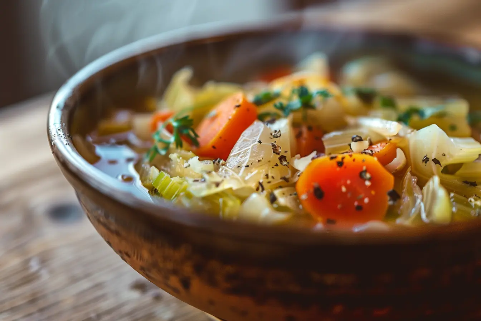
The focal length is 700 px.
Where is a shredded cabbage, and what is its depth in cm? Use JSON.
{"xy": [262, 154], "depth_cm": 21.3}
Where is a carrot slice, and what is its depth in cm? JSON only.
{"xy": [345, 190], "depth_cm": 19.4}
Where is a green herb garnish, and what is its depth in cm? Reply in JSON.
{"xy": [300, 100], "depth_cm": 24.1}
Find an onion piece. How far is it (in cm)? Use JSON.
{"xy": [376, 124], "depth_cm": 22.9}
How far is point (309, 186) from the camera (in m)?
0.197
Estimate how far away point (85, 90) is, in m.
0.244
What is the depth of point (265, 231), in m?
0.162
